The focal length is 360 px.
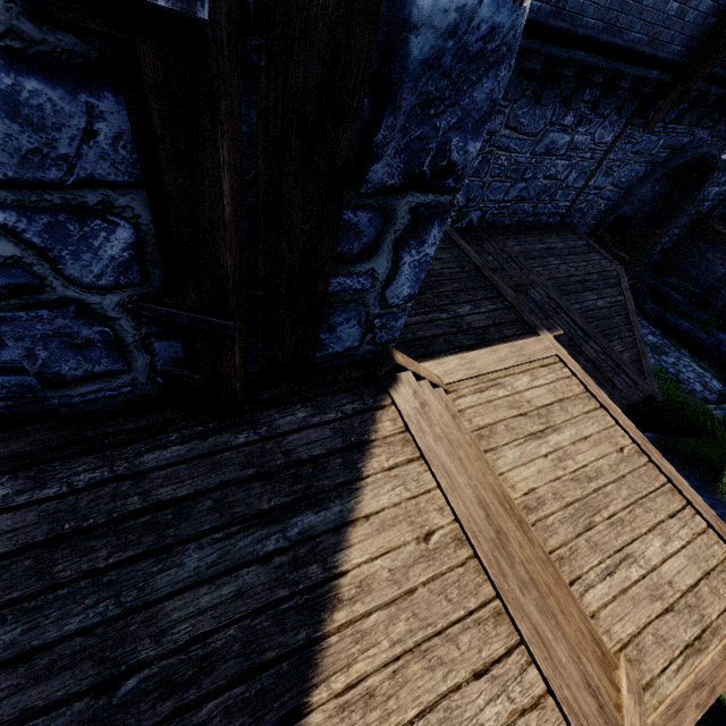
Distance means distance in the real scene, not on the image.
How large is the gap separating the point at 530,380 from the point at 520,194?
8.45 m

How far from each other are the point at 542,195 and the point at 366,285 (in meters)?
11.0

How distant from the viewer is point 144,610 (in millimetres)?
1732

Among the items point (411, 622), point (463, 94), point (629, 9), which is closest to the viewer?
point (463, 94)

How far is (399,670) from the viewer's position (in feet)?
5.91

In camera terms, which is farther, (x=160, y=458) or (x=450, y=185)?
(x=160, y=458)

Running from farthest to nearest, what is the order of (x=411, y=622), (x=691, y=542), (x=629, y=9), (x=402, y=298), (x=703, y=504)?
(x=629, y=9)
(x=703, y=504)
(x=691, y=542)
(x=402, y=298)
(x=411, y=622)

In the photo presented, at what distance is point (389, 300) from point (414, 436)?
0.99m

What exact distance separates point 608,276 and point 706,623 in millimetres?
10092

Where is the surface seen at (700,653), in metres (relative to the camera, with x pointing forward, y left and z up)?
(2.67, -2.48, -2.14)

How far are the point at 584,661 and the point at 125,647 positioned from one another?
233 cm

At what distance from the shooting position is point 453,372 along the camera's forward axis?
387cm

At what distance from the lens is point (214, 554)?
194cm

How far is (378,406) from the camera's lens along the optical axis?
9.12 ft

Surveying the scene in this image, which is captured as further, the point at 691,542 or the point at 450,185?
the point at 691,542

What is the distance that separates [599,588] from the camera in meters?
2.81

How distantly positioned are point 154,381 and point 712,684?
4.29 m

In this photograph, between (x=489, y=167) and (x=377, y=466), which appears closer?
(x=377, y=466)

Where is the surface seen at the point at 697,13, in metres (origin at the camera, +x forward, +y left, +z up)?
(7.62, -7.02, 7.35)

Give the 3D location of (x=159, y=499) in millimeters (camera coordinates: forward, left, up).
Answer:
(2045, 1147, -770)

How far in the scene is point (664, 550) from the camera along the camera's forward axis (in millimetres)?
3131

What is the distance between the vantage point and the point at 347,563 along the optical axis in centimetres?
205

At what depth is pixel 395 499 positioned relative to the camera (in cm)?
234
